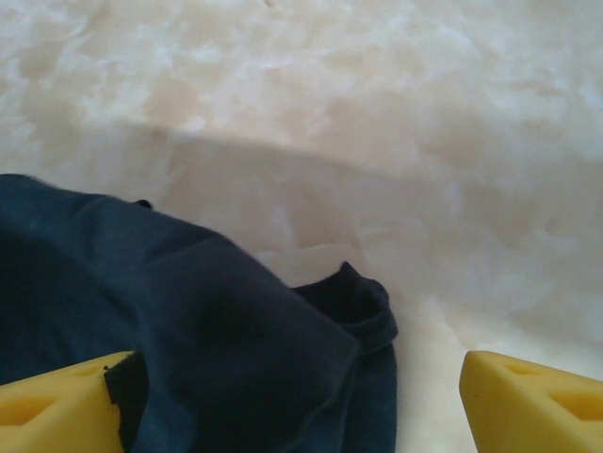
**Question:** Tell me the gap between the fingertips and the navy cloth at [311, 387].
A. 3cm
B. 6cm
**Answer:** A.

